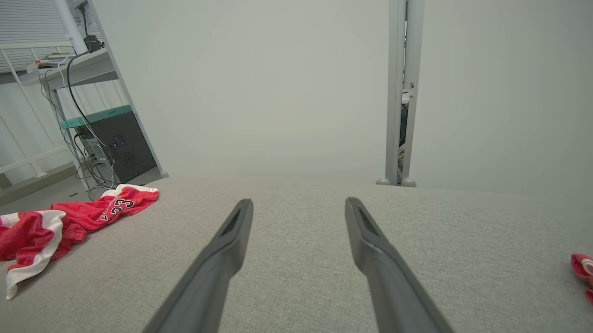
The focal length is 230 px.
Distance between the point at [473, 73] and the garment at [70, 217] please 84.8 centimetres
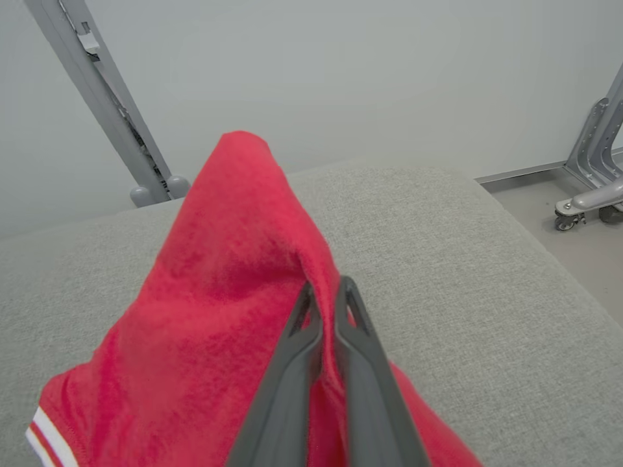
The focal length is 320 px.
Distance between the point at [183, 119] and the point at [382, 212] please 43.8 centimetres
